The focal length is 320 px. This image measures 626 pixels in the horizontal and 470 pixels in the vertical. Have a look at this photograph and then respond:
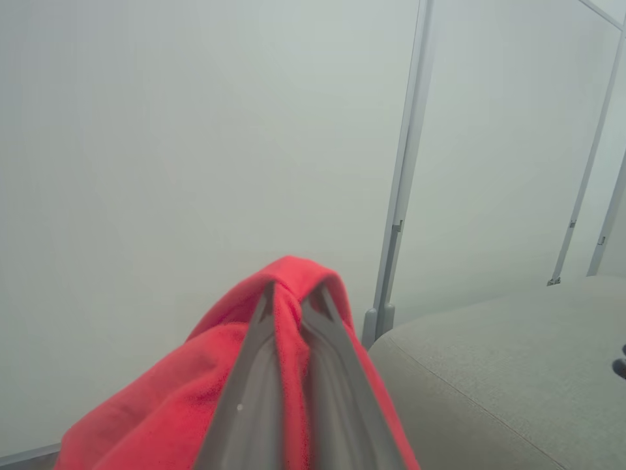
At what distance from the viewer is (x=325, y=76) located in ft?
2.22

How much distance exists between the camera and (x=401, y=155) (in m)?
0.85

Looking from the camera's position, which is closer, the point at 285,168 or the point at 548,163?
the point at 285,168

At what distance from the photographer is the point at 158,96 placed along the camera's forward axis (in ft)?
1.74

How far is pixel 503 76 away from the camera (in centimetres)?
92.7

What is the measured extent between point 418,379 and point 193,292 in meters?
0.46

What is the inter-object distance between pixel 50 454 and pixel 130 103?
0.73m

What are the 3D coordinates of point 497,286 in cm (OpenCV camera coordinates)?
(71.2, 19.9, 123.2)

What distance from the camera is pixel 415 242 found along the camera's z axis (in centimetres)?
96.3

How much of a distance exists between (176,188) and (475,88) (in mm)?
821

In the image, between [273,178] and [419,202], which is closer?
[273,178]

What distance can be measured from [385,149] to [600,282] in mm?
843

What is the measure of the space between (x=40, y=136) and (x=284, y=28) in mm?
457

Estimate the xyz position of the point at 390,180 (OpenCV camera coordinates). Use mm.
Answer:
(206, -143, 856)

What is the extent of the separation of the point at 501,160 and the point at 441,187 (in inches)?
10.41

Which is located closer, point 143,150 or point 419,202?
point 143,150

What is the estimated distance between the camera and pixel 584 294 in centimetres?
85.3

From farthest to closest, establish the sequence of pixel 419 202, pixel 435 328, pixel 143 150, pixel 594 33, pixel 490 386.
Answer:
pixel 594 33 → pixel 419 202 → pixel 435 328 → pixel 143 150 → pixel 490 386

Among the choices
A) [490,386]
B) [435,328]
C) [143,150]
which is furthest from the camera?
[435,328]

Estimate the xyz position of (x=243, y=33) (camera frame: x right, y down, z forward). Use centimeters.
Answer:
(-12.4, -36.1, 57.4)

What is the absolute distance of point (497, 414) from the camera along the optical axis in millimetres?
423

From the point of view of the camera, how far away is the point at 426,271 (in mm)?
1019

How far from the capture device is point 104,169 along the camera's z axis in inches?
20.17
